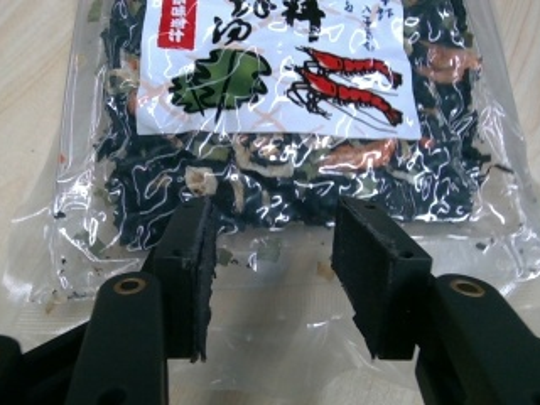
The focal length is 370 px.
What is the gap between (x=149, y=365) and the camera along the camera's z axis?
0.156ft

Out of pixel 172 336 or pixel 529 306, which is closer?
pixel 172 336

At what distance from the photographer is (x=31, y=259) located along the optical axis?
0.120m

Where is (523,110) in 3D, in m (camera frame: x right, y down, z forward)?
(0.104, -0.038, 0.158)

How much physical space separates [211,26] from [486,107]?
11.0 centimetres

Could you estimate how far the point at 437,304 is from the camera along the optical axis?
6.6 cm

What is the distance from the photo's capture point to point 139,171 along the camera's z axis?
12.2 centimetres

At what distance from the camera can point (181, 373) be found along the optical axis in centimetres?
11.4

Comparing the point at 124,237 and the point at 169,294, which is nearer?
the point at 169,294

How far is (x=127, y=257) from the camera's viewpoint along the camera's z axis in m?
0.104

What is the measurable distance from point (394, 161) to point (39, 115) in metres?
0.136

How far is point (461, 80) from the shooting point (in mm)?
143

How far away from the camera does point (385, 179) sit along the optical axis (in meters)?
0.129

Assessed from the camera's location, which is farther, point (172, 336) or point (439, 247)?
point (439, 247)

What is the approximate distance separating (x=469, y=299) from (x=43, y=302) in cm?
12.2

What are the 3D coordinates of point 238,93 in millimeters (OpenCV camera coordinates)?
(-12, -39, 132)

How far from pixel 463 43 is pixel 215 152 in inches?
4.24
